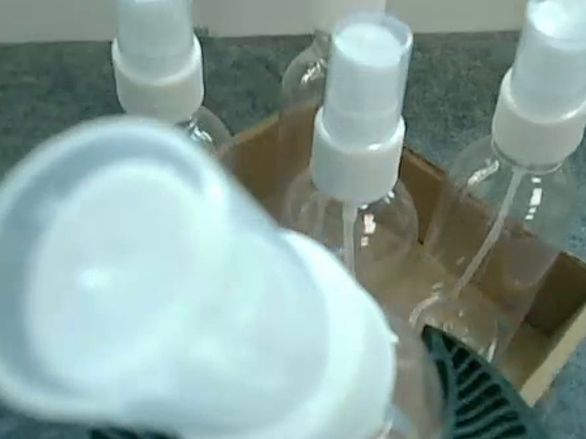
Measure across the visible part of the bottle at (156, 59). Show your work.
True span ≈ 2.2 cm
Endpoints: (113, 70), (200, 48)
Apparent span = √((200 - 113)² + (70 - 48)²) = 90 px
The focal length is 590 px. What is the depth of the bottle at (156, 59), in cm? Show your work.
Distance from the camera = focal length · true span / apparent span = 590 · 2.2 / 90 = 14.4 cm
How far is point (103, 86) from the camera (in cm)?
34.2
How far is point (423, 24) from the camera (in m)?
0.385
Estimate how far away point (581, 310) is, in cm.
21.4
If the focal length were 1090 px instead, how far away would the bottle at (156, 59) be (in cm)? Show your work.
Distance from the camera = focal length · true span / apparent span = 1090 · 2.2 / 90 = 26.6 cm
